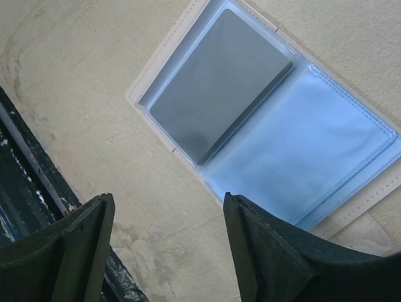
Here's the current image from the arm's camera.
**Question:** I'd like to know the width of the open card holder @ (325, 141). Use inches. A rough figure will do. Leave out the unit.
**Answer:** 4

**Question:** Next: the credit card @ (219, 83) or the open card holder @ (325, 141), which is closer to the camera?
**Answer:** open card holder

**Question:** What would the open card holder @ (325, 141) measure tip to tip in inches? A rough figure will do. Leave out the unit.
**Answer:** 6

